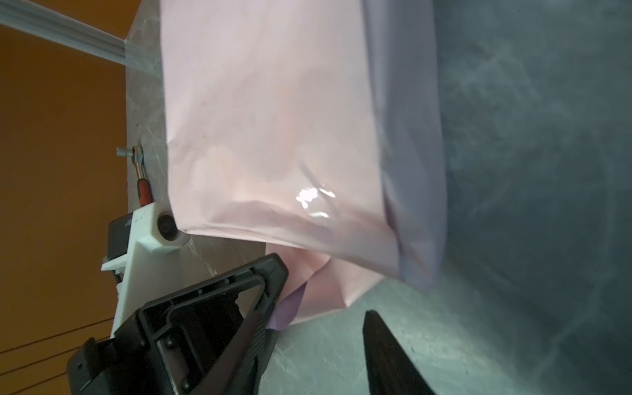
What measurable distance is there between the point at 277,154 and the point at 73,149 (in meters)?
0.689

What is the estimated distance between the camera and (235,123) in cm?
9.0

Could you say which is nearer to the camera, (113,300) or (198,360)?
(198,360)

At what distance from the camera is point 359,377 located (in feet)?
0.483

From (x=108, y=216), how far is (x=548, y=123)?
2.416 ft

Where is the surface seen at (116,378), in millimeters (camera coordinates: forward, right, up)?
(109, -92, -78)

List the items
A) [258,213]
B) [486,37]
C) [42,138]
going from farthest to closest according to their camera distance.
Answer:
[42,138], [486,37], [258,213]

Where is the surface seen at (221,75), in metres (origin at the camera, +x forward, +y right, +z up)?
(0.096, -0.040, 0.048)

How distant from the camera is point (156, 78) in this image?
1.317 feet

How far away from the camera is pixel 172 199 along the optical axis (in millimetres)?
122

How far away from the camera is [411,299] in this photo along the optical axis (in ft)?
0.414

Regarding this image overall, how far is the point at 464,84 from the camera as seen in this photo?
0.109m

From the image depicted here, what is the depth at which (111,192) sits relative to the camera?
547mm

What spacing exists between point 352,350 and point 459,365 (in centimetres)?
6.1

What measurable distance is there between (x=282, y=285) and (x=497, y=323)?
0.100 m

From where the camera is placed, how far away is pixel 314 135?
6.5cm

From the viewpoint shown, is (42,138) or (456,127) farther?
(42,138)

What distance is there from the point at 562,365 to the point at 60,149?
0.779 meters

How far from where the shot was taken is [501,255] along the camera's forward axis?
0.102 metres

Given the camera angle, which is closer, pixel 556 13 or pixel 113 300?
pixel 556 13

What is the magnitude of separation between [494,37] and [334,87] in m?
0.093

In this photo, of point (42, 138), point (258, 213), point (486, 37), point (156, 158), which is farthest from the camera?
point (42, 138)

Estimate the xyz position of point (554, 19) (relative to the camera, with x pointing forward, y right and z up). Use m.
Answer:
(0.090, 0.093, 0.065)
